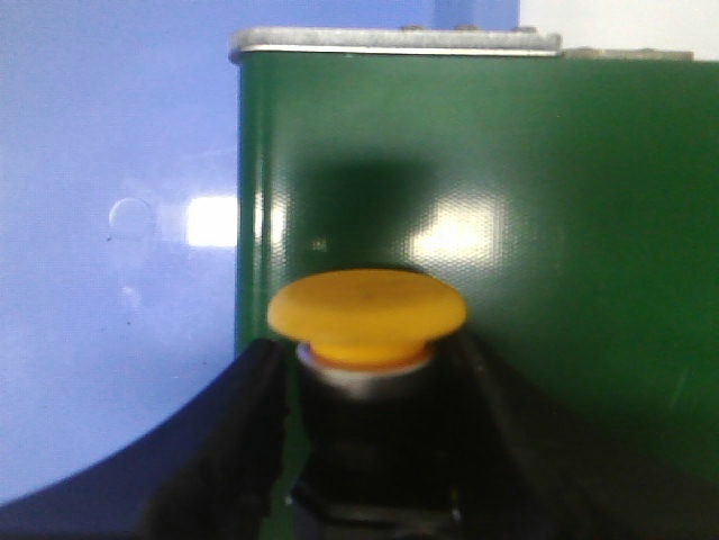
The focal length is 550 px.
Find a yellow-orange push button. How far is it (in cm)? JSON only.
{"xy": [363, 320], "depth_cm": 10.7}
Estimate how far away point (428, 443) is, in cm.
11.2
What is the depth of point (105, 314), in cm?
20.9
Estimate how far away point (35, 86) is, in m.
0.209
